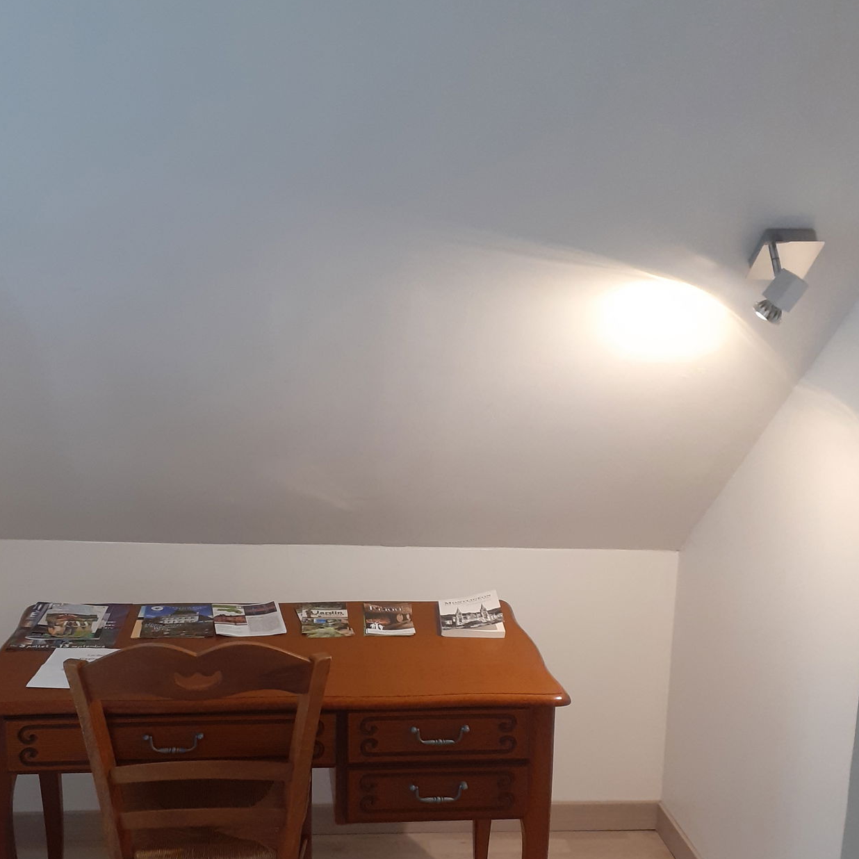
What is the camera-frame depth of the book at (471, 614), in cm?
254.4
